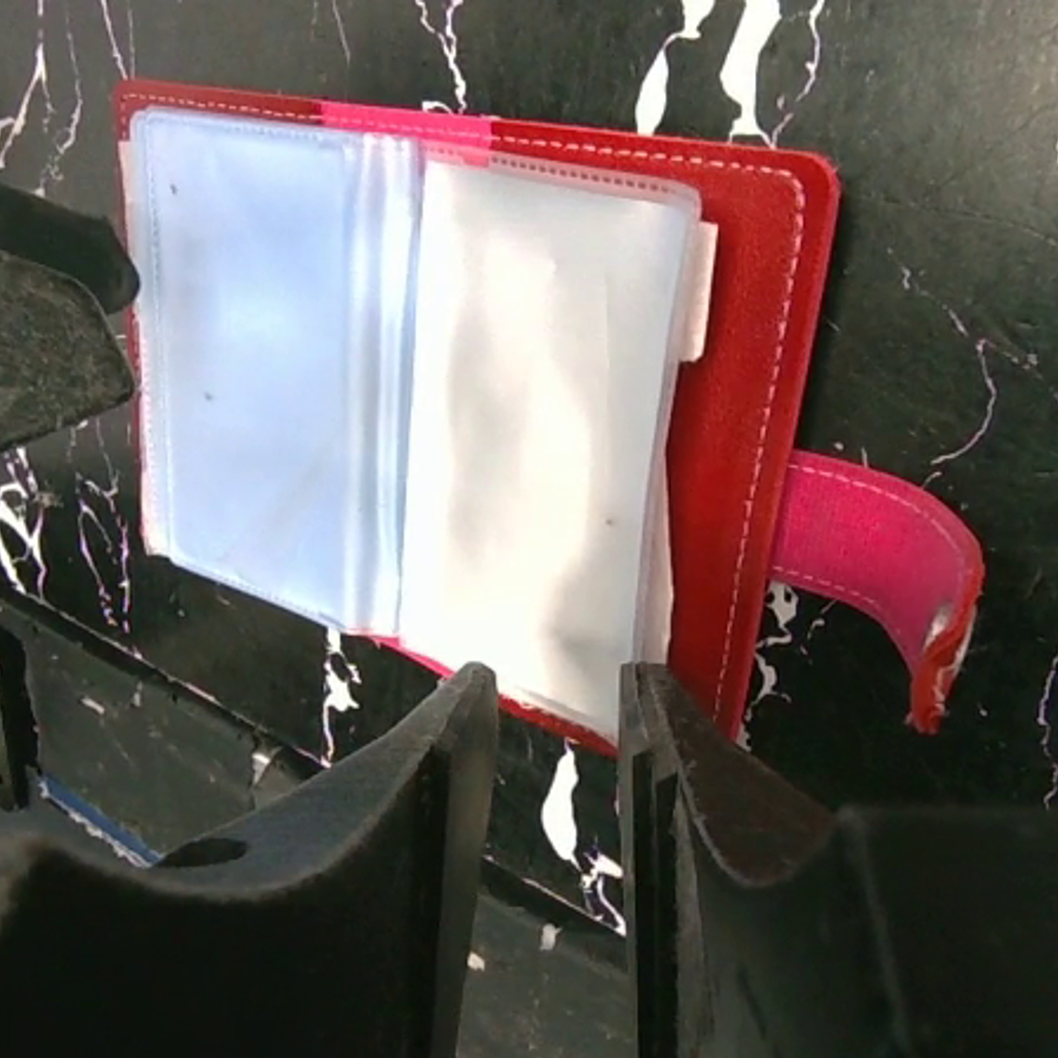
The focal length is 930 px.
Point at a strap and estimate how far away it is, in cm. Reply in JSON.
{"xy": [877, 570], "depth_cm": 13.8}
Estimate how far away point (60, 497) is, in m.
0.257
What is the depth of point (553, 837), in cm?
19.4
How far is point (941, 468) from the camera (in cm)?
13.2
